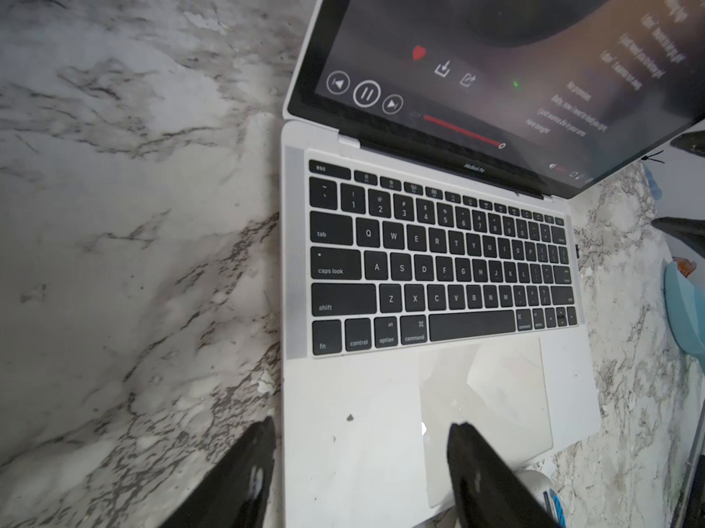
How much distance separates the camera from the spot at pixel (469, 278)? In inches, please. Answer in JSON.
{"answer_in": 8.8}
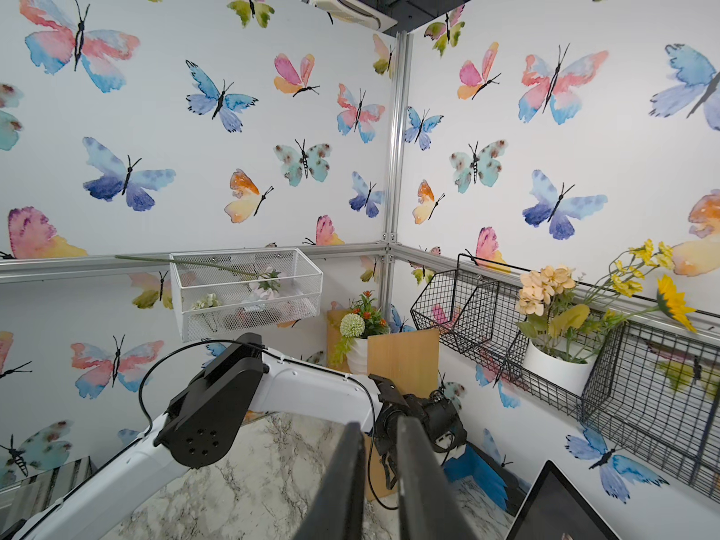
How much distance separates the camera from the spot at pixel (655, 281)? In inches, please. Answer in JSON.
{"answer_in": 17.1}
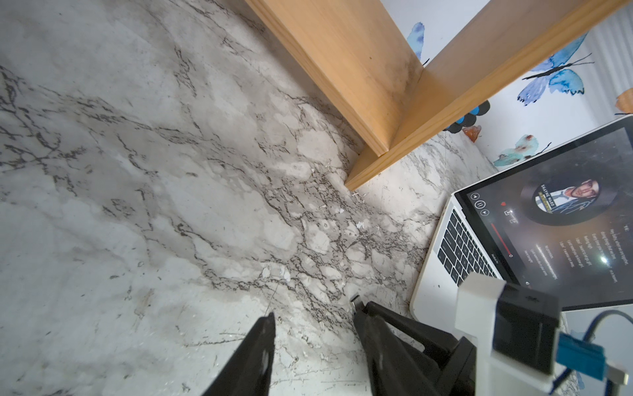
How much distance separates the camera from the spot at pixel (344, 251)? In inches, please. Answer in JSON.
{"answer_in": 9.6}
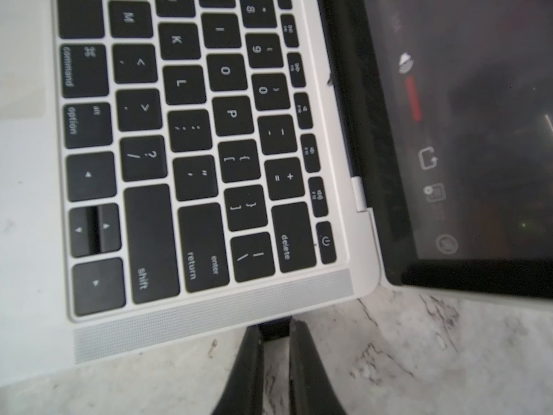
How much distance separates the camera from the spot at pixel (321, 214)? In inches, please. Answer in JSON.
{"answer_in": 4.0}
